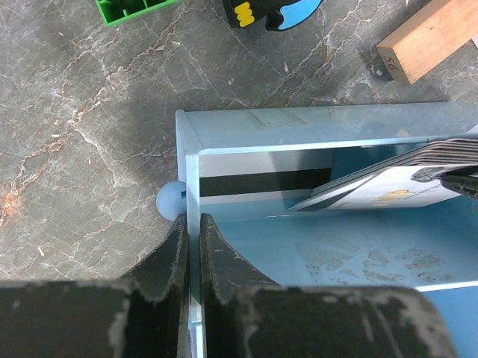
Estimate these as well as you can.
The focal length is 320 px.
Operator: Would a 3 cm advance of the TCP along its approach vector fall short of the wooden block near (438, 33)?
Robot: Yes
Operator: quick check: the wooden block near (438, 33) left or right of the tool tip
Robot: From what I can see, right.
